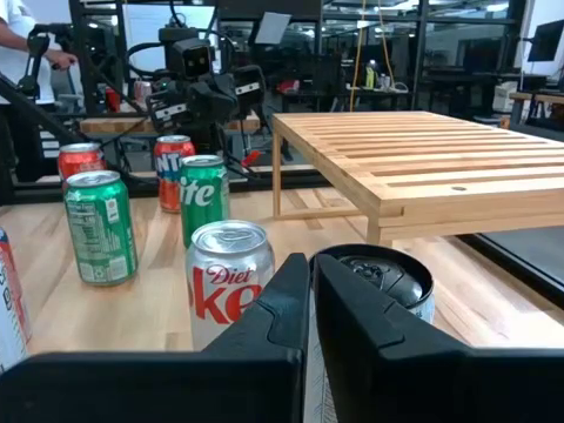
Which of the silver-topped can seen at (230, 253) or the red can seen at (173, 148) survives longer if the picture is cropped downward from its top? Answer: the silver-topped can
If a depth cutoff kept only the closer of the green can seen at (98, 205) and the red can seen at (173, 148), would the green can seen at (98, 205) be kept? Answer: yes
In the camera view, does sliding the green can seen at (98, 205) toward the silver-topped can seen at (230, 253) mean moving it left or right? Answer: right
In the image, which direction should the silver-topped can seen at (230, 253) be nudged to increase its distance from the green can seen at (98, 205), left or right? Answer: right
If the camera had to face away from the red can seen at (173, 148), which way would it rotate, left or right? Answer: right
